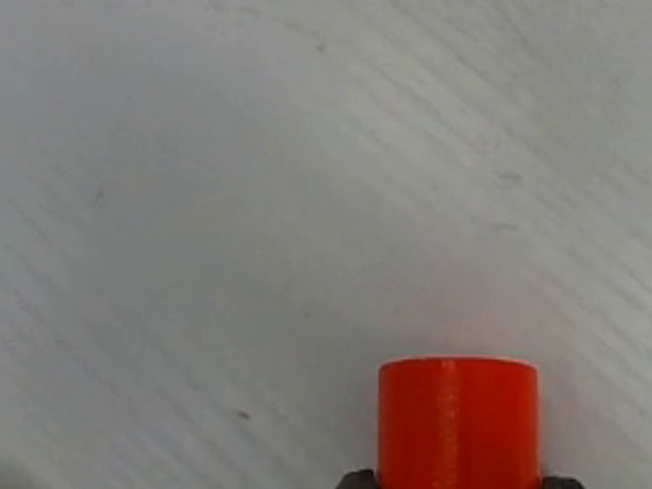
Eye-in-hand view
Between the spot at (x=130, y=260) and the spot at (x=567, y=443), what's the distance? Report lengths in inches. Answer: 2.8 in
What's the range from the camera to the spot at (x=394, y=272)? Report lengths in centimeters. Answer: 14.3 cm
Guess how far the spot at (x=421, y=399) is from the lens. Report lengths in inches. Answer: 4.9 in
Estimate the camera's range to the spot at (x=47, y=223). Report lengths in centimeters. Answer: 15.4 cm
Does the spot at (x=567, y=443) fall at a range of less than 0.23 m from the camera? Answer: Yes
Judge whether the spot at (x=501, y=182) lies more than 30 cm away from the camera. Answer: No
